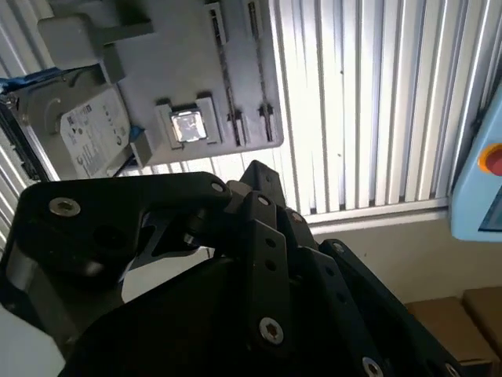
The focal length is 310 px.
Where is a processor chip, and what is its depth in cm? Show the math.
Pixel: (187, 122)
Opposite edges: (184, 111), (192, 141)
Size in the image = sqrt((192 - 184)^2 + (141 - 111)^2) = 31 px
Physical size ≈ 3.5 cm
Distance = focal length * physical size / size in the image = 310 * 3.5 / 31 = 35.0 cm
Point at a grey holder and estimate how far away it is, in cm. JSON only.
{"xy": [75, 43], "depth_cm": 19.0}
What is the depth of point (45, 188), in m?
0.074
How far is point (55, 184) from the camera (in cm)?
7.6
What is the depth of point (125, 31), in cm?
24.5
